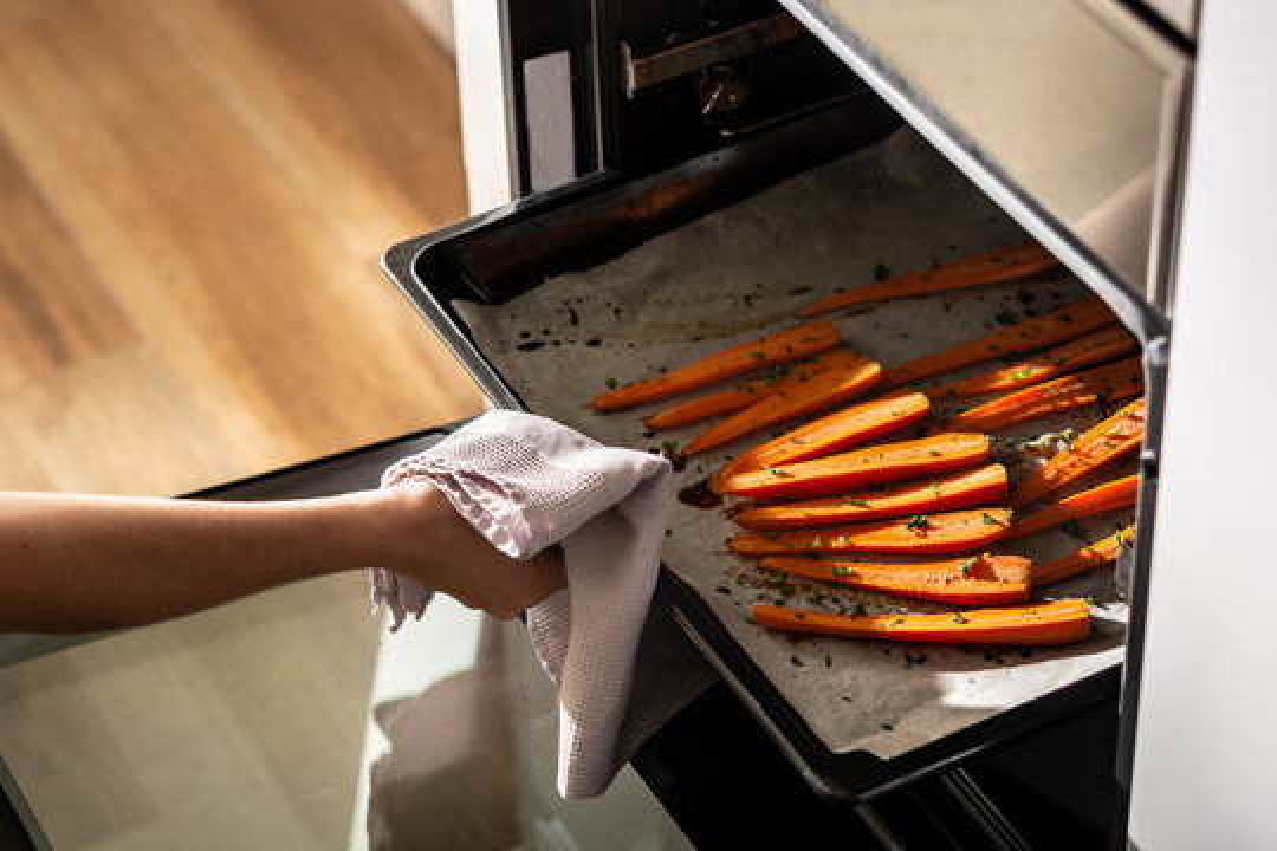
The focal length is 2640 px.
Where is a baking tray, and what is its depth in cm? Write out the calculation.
Location: (620, 230)
Opposite edges: (564, 187), (940, 769)
Size in pixels = sqrt((940 - 564)**2 + (769 - 187)**2) = 693 px
Physical size ~ 38.8 cm
Depth = focal length * physical size / size in pixels = 2640 * 38.8 / 693 = 147.8 cm
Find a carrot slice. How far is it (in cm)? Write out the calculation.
Location: (944, 625)
Opposite edges: (755, 622), (1088, 625)
Size in pixels = sqrt((1088 - 755)**2 + (625 - 622)**2) = 333 px
Physical size ~ 16.0 cm
Depth = focal length * physical size / size in pixels = 2640 * 16.0 / 333 = 126.8 cm
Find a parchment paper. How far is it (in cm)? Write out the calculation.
Location: (755, 301)
Opposite edges: (698, 221), (992, 712)
Size in pixels = sqrt((992 - 698)**2 + (712 - 221)**2) = 572 px
Physical size ~ 32.3 cm
Depth = focal length * physical size / size in pixels = 2640 * 32.3 / 572 = 149.1 cm
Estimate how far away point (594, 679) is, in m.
1.292
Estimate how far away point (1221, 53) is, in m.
0.947
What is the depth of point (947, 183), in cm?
157.4
